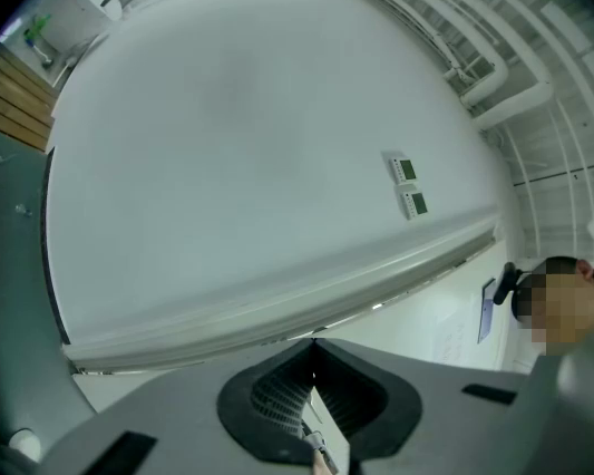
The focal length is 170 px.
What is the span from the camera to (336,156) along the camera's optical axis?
45.7cm

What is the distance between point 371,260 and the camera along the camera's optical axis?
0.429 metres

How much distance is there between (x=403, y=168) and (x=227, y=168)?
1.776 feet

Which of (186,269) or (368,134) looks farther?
(368,134)

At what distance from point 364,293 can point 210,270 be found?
402 mm

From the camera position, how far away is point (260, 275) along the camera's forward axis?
0.399m

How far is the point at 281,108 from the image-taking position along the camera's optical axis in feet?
1.490

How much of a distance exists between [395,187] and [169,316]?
0.745m

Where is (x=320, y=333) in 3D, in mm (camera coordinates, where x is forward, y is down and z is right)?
(355, 228, 53)

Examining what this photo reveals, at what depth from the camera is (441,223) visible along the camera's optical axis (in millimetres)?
480

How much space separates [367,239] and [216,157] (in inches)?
18.42

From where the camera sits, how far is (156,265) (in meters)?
0.373

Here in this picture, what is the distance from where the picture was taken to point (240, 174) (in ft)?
1.381

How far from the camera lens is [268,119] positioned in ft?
1.462

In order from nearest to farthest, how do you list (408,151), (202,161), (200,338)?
(200,338) → (202,161) → (408,151)

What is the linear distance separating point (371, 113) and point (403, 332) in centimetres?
73.1

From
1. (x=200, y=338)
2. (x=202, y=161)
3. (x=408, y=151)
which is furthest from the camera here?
(x=408, y=151)

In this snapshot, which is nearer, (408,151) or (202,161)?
(202,161)

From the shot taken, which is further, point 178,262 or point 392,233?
point 392,233

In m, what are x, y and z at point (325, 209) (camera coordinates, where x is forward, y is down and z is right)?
(0.437, -0.076, 0.076)

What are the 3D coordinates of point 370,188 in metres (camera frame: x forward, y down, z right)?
(0.459, -0.146, 0.213)

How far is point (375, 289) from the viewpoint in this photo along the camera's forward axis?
41.1 centimetres

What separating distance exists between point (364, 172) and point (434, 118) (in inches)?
21.81
